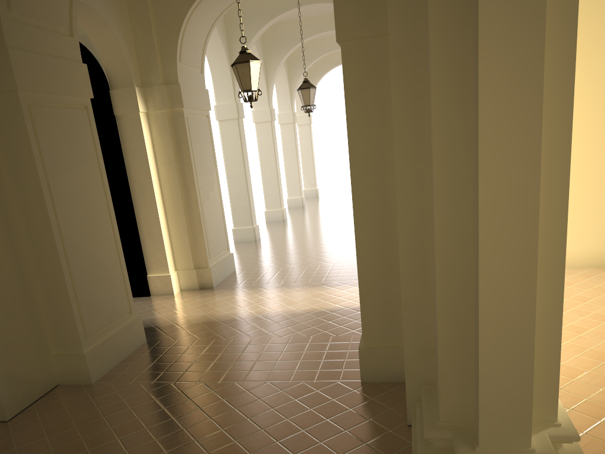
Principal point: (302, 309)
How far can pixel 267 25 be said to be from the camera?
1411cm

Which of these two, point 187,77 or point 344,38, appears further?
point 187,77

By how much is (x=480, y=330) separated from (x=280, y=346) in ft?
13.8

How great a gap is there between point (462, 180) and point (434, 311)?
1.24 meters

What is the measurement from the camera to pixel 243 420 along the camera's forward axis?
5445mm

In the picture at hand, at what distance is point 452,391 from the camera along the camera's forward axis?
398 centimetres

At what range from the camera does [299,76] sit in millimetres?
21372

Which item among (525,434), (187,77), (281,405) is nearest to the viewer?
(525,434)

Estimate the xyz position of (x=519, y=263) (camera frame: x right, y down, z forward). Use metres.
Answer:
(1.36, -0.29, 3.25)

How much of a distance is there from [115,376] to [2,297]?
1.71 meters

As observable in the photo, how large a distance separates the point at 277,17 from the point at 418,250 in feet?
39.7

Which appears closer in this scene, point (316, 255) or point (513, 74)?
point (513, 74)

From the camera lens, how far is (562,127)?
10.7 ft

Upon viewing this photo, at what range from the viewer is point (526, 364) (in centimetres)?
345

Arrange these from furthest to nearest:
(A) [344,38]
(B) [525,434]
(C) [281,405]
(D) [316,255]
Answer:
(D) [316,255] → (C) [281,405] → (A) [344,38] → (B) [525,434]

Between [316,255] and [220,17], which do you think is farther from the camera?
[316,255]

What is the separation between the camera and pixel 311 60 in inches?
830

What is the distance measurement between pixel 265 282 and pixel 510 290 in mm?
7899

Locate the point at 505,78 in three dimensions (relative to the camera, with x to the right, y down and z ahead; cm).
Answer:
(115, -131, 294)

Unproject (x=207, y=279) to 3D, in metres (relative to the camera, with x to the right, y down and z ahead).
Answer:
(-2.01, -0.62, 10.89)

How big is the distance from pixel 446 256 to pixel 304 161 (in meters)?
23.6

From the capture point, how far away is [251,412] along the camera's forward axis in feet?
18.3

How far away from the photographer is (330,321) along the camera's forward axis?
8.13 metres
